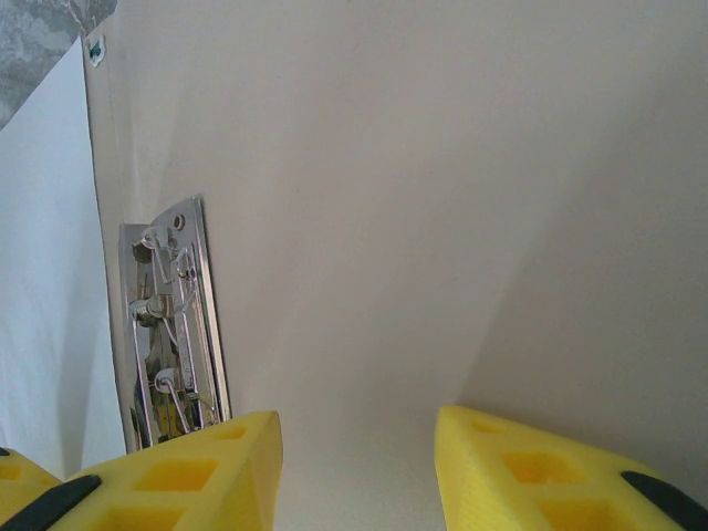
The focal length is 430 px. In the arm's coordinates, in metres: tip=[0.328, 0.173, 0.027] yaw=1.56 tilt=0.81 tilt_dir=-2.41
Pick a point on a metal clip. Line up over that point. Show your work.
Metal clip: at (170, 378)
Going straight down, the gripper lands at: (384, 420)
Offset right in the picture: about -0.082 m
Offset up in the picture: about 0.005 m
Picture right, in the arm's axes = (cos(yaw), sin(yaw)) = (cos(1.56), sin(1.56)) = (0.011, 1.000)
Picture up, in the arm's axes = (-sin(yaw), cos(yaw)) = (-1.000, 0.011)
Move = offset right * picture right + offset up * picture up = -0.082 * (0.011, 1.000) + 0.005 * (-1.000, 0.011) = (-0.006, -0.082) m
New position = tip + move = (0.328, 0.173) + (-0.006, -0.082) = (0.322, 0.091) m
Distance to move = sqrt((-0.006)^2 + (-0.082)^2) = 0.082 m
Lined up before moving (within 0.02 m)? 0.082 >= 0.02, so no
